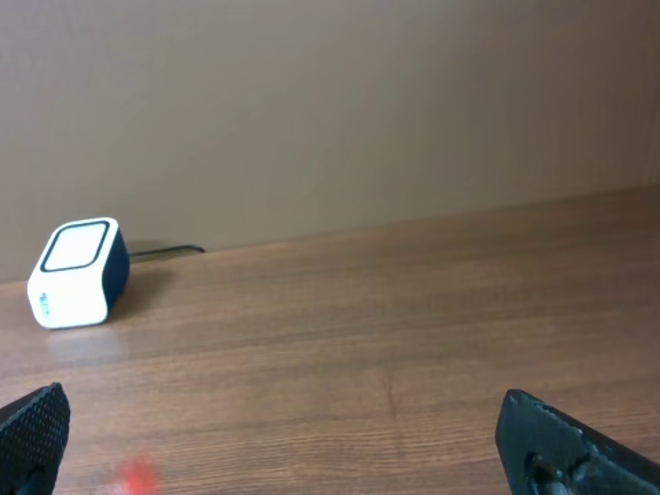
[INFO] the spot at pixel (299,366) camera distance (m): 0.389
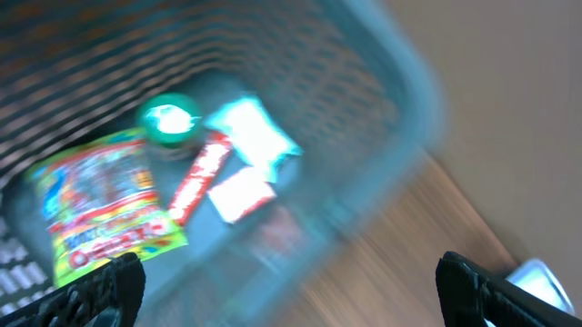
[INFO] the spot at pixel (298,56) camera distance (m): 0.349
